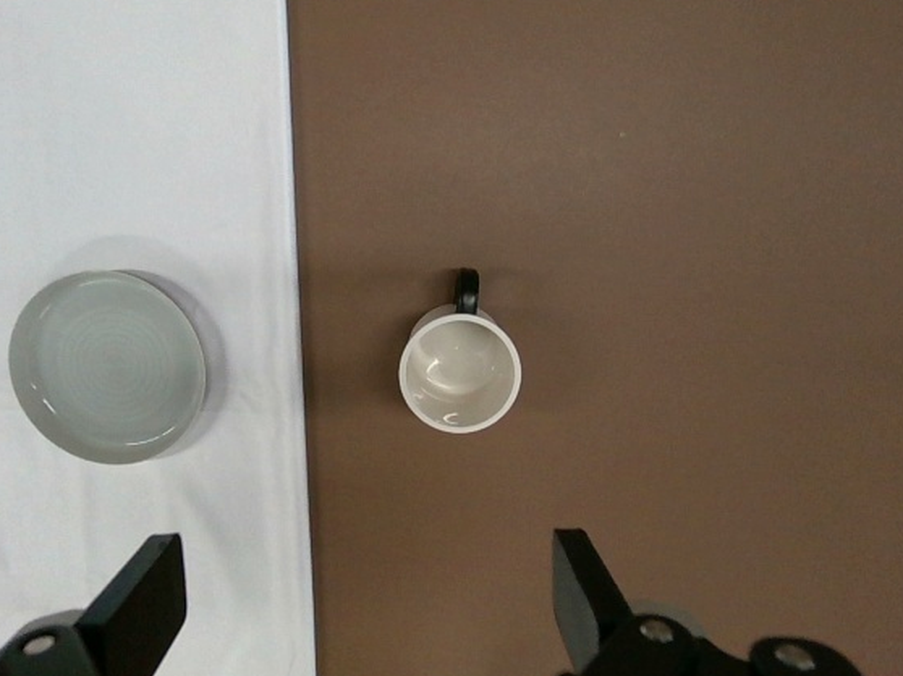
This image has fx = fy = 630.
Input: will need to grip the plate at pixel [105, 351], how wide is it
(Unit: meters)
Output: Approximately 0.184 meters.
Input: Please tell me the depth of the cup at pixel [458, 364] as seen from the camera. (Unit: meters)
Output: Approximately 0.569 meters.
